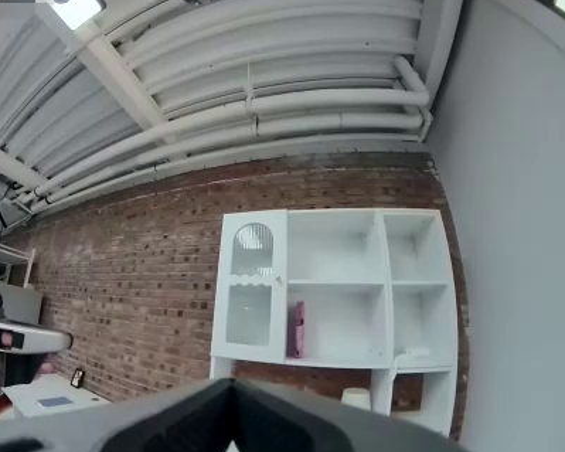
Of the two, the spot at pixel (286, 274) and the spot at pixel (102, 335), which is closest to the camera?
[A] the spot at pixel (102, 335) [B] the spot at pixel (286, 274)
B
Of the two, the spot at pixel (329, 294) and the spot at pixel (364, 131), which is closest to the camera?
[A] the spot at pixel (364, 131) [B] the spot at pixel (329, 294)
B
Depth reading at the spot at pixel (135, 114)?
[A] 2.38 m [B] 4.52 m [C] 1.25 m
C
